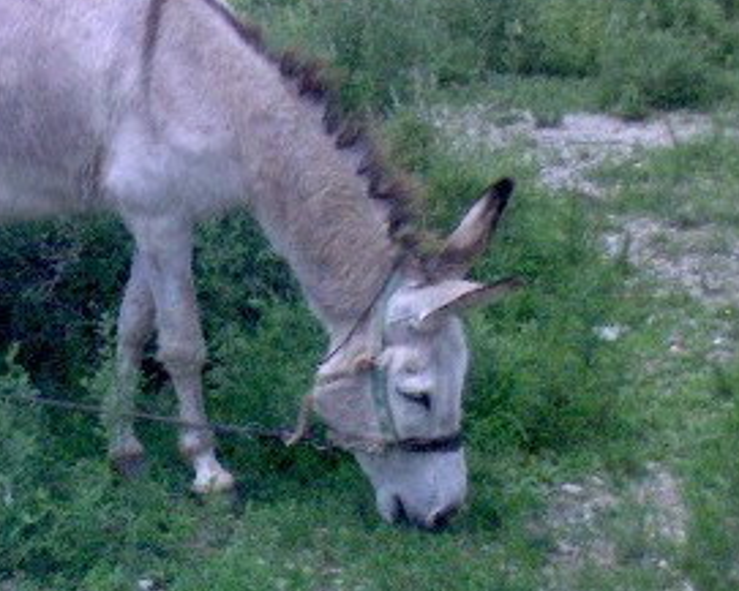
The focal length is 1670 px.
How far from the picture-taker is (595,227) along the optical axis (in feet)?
25.1

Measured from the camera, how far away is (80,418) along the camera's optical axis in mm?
6028

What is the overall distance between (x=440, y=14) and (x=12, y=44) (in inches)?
217

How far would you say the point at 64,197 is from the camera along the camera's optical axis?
18.8 ft

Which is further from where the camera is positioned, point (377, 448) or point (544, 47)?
point (544, 47)

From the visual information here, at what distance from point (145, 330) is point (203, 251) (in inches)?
32.1

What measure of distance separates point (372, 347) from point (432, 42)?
4858 millimetres

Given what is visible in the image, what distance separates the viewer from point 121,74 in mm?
5374

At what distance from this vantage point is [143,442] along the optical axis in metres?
6.01

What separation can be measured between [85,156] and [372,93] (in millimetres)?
3324

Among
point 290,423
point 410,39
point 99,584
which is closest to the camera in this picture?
point 99,584

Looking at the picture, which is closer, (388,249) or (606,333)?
(388,249)

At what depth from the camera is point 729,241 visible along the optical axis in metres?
7.66

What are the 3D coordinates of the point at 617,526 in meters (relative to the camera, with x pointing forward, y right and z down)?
(5.31, 0.76, 0.72)

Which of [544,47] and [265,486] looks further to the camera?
[544,47]

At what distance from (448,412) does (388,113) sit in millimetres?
3840

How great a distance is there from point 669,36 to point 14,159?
5735 mm

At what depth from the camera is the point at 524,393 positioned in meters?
5.94

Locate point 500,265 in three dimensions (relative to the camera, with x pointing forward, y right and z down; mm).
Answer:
(7054, 541, -127)

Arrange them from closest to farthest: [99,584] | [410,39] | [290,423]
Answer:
[99,584] → [290,423] → [410,39]

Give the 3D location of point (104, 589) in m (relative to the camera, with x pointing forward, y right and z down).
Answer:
(4.92, -0.78, 0.87)

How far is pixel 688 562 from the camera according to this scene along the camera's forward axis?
505 centimetres

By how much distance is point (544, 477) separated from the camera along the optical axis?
223 inches
